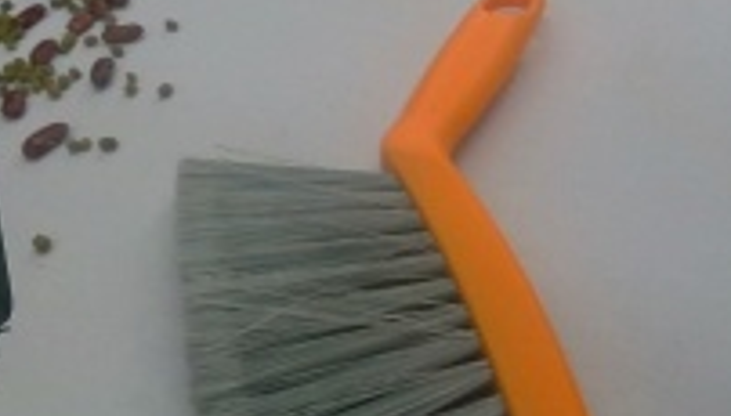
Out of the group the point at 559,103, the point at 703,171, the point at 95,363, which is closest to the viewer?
the point at 95,363

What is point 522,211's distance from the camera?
222mm

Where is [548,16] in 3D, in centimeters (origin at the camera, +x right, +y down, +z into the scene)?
(6.8, -7.2, 29.5)

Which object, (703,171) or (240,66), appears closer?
(703,171)

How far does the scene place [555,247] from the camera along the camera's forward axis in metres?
0.212

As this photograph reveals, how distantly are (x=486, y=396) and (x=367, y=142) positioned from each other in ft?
0.322

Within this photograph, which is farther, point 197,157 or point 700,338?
point 197,157

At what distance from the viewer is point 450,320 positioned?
183 millimetres

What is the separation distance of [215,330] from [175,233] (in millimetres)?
43

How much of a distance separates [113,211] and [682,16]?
0.213 metres

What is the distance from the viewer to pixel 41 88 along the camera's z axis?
0.272 meters

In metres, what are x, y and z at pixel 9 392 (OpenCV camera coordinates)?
(-0.084, 0.043, 0.185)

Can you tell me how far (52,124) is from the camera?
25.5 cm

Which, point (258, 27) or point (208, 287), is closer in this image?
point (208, 287)

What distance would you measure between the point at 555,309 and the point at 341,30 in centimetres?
14.3

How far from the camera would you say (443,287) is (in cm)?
19.0

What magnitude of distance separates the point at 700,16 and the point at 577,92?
0.070 metres

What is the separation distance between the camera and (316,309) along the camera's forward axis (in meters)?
0.187

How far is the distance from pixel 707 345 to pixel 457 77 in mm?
104

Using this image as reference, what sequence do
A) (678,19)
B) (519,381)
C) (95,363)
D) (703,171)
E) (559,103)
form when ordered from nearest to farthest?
1. (519,381)
2. (95,363)
3. (703,171)
4. (559,103)
5. (678,19)

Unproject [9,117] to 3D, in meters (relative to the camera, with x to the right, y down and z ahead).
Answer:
(-0.121, -0.031, 0.260)

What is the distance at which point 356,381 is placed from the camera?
17.4 cm

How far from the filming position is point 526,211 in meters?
0.222
